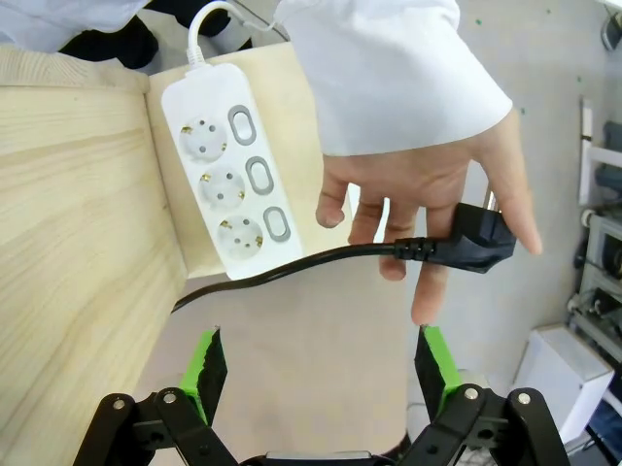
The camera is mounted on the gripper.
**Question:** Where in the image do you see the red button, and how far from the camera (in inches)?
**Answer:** I can't find the red button in this picture.

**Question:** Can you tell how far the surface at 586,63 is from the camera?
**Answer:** roughly 45.6 inches

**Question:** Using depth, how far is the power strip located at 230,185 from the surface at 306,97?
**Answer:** roughly 4.1 inches

